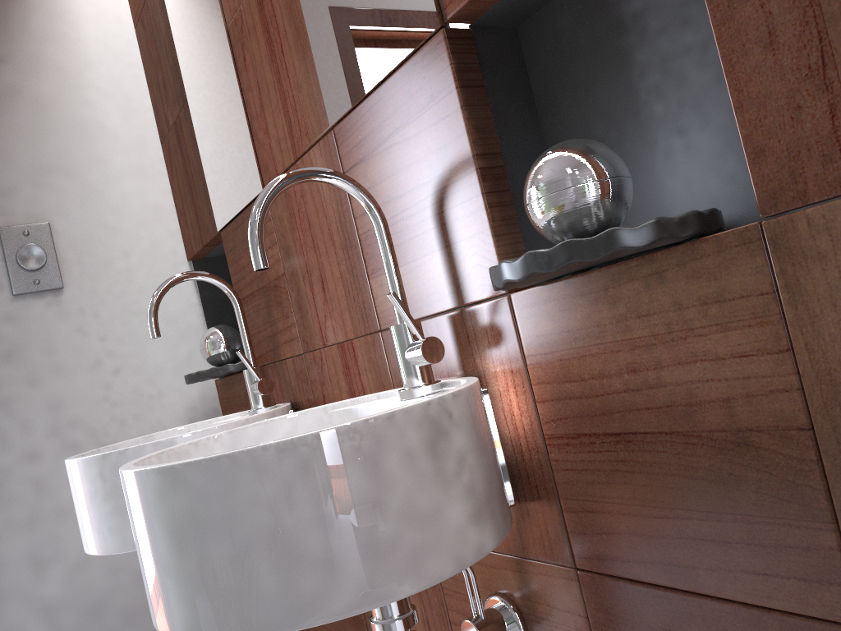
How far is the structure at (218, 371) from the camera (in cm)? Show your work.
Edge pixels: (184, 379), (245, 367)
Actual size ≈ 14.9 cm
Size in the image = √((245 - 184)² + (379 - 367)²) = 62 px
Focal length ≈ 730 px
Depth = focal length × actual size / size in the image = 730 × 14.9 / 62 = 175.4 cm
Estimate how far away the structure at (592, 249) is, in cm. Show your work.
Edge pixels: (491, 279), (721, 214)
Actual size ≈ 23.0 cm
Size in the image = √((721 - 491)² + (279 - 214)²) = 239 px
Depth = focal length × actual size / size in the image = 730 × 23.0 / 239 = 70.3 cm
